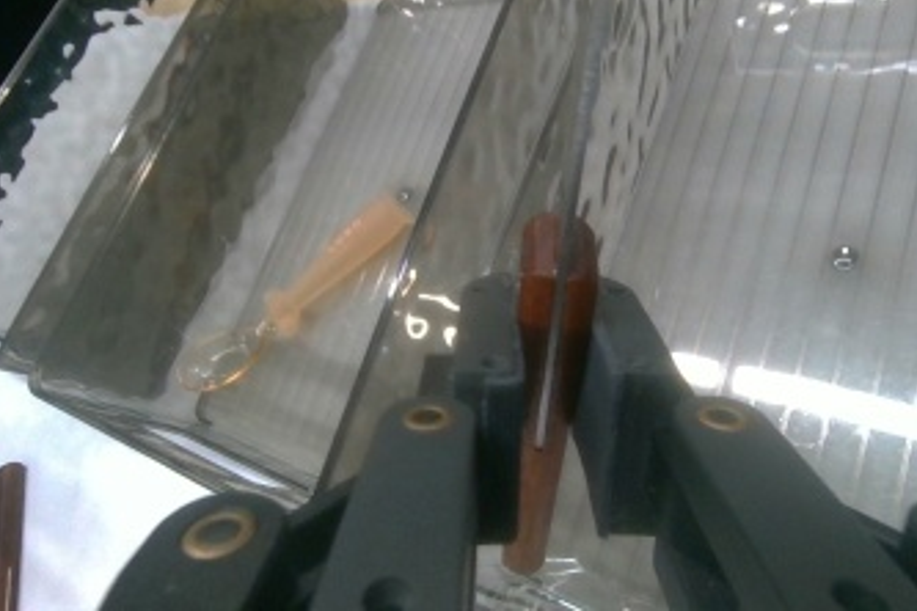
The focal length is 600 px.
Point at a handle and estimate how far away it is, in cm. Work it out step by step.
Position in the image: (375, 229)
Opposite edges: (270, 323), (399, 204)
Apparent size = sqrt((399 - 270)**2 + (323 - 204)**2) = 176 px
Actual size ~ 8.2 cm
Depth = focal length * actual size / apparent size = 600 * 8.2 / 176 = 28.0 cm
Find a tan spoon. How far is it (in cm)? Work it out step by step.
Position in the image: (216, 361)
Opposite edges: (185, 387), (407, 211)
Apparent size = sqrt((407 - 185)**2 + (387 - 211)**2) = 283 px
Actual size ~ 13.5 cm
Depth = focal length * actual size / apparent size = 600 * 13.5 / 283 = 28.6 cm
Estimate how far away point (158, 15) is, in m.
0.407
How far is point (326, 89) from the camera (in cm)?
32.5
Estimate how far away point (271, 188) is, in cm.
30.3
